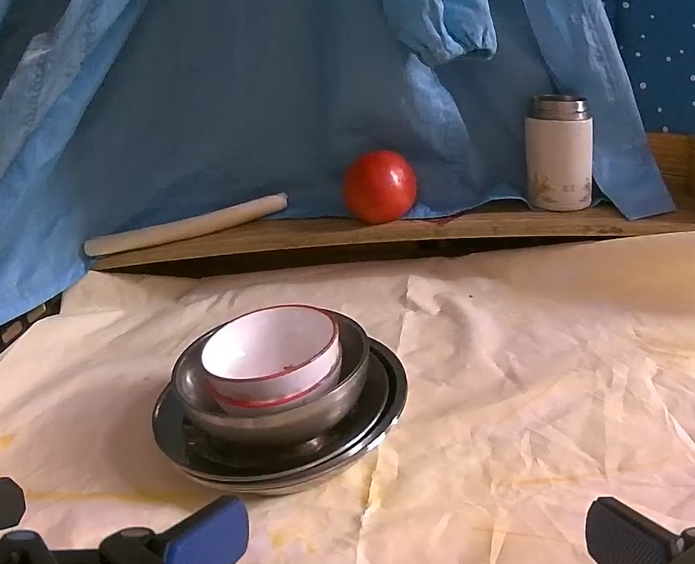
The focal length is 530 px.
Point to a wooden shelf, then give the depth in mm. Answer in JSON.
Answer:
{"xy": [447, 232], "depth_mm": 475}

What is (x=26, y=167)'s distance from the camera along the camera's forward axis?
43.1 cm

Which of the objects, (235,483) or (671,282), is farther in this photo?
(671,282)

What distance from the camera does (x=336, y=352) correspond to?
1.000ft

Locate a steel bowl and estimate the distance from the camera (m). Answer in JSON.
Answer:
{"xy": [340, 396], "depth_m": 0.288}

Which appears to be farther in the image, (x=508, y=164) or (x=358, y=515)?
(x=508, y=164)

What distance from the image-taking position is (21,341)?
1.496 ft

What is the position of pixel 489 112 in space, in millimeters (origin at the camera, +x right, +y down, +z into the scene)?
(137, -176, 502)

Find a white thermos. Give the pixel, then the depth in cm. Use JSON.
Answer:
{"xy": [559, 162], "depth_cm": 45.3}

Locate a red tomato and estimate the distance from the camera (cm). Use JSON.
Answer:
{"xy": [379, 186], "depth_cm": 47.6}

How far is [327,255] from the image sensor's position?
1.856 ft

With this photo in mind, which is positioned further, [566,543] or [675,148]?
[675,148]

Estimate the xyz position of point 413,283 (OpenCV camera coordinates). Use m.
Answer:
(0.063, 0.001, 0.499)

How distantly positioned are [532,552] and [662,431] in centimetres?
13.3

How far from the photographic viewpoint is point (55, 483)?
317 millimetres

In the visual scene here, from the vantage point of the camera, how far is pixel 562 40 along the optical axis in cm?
43.8

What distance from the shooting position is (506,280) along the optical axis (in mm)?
484

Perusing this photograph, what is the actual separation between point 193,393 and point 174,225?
0.295m

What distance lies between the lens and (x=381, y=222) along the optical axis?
1.622ft

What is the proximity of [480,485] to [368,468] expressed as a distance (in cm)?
6.8

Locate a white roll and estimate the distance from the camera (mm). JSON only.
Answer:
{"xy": [187, 225], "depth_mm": 548}

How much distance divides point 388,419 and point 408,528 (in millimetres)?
66
